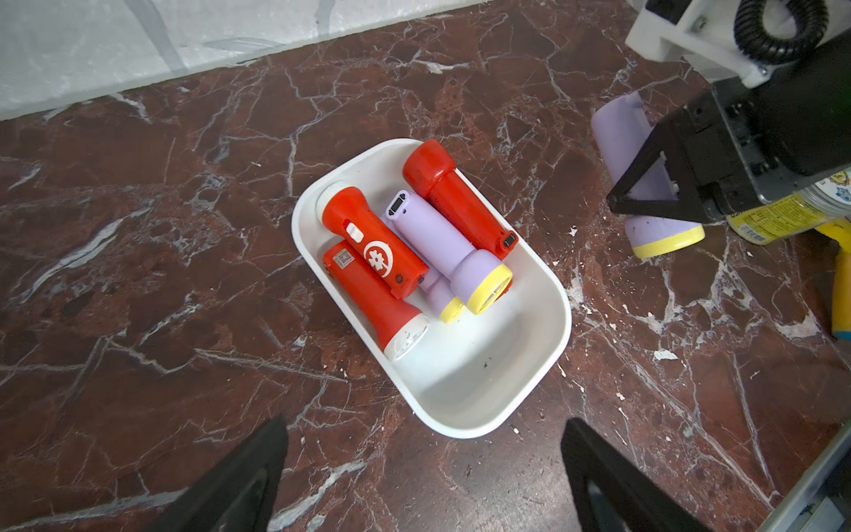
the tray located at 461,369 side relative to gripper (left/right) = Right
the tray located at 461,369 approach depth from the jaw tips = 15.5 centimetres
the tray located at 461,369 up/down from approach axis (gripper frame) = 13.0 centimetres down
